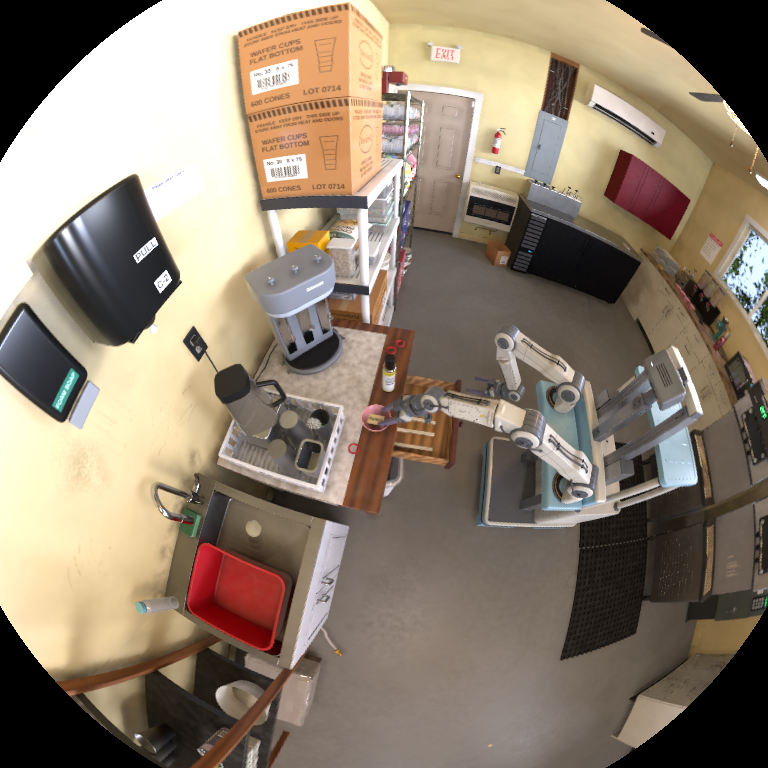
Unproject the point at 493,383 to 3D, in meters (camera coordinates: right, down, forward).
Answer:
(0.511, -0.002, 1.177)

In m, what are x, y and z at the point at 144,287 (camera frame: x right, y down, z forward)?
(-0.444, -0.179, 0.331)

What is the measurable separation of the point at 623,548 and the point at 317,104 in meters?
3.16

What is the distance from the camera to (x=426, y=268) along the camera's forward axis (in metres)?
2.85

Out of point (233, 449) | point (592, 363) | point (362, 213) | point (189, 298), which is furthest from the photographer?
point (592, 363)

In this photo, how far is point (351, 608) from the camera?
118.3 cm

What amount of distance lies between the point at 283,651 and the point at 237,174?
1.66 metres

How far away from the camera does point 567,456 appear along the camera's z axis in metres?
0.61

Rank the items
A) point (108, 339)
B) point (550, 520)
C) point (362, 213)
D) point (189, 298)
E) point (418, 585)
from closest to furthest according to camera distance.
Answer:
point (108, 339)
point (189, 298)
point (362, 213)
point (550, 520)
point (418, 585)

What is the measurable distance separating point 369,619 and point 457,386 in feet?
4.73

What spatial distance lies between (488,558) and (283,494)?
1381 mm

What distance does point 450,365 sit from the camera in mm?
2120

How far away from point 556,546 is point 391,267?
2.41m

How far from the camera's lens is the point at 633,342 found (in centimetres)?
244.4

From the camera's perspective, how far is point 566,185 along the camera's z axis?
2174 mm

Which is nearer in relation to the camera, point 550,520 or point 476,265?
point 550,520

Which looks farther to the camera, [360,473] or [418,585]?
[418,585]

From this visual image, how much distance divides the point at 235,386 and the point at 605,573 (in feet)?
8.47

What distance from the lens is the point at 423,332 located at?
2.30 m

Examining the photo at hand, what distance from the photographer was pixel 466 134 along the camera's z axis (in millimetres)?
2079

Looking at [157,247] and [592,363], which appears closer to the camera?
[157,247]

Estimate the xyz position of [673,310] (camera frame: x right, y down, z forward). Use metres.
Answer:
(3.691, -0.937, 1.856)

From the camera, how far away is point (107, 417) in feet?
1.38
